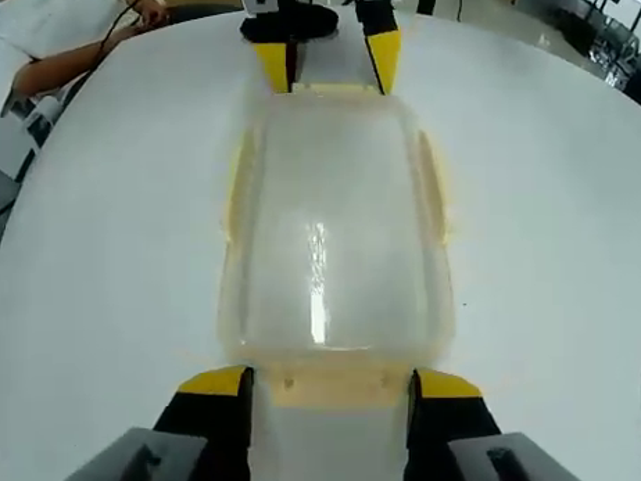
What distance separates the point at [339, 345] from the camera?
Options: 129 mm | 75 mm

129 mm

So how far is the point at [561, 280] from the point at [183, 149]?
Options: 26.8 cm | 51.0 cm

26.8 cm

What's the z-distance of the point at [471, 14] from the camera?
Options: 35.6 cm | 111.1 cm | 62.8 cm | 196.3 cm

196.3 cm

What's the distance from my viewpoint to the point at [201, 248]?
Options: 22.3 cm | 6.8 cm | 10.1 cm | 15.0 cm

15.0 cm

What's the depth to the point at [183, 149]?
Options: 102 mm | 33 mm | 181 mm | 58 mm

181 mm

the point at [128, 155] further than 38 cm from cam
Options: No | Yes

No

